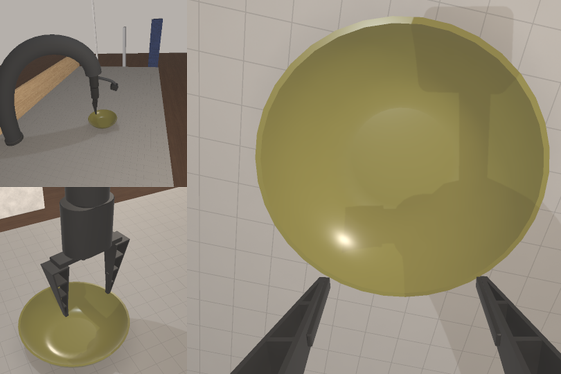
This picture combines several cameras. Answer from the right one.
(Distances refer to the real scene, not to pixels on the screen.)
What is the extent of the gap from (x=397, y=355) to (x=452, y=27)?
25.2cm

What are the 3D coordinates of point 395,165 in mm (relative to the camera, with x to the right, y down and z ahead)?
(14, -14, 226)

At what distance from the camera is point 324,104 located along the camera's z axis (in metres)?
0.208

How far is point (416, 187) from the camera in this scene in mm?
230

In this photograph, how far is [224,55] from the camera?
21.7 cm

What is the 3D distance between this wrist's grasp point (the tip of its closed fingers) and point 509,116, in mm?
109

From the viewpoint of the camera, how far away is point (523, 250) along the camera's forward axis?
0.243 metres

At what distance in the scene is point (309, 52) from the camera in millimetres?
174

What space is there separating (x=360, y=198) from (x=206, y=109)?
11.4 centimetres

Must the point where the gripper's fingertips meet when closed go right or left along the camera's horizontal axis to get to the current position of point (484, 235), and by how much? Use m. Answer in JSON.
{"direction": "right", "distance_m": 0.058}

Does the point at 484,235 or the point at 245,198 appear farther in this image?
the point at 245,198

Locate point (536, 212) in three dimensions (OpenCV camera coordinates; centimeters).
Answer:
(9.2, 1.5, 19.1)

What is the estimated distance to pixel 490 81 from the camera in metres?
0.183

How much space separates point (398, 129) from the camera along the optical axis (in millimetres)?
218

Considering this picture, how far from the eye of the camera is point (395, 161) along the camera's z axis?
22.5cm

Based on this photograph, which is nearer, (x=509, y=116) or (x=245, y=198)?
(x=509, y=116)

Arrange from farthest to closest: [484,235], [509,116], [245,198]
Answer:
[245,198]
[484,235]
[509,116]

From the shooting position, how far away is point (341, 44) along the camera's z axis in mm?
177

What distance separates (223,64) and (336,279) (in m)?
0.149

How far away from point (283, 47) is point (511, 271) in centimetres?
21.7

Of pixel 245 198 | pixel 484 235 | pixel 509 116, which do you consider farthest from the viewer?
pixel 245 198

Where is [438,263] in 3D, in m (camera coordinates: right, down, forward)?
(0.042, 0.050, 0.227)

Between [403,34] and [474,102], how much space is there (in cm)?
5.7

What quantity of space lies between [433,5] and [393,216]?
0.132 metres

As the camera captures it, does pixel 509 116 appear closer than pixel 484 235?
Yes

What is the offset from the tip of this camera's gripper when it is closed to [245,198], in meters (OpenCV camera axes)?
(-0.103, -0.034, 0.099)
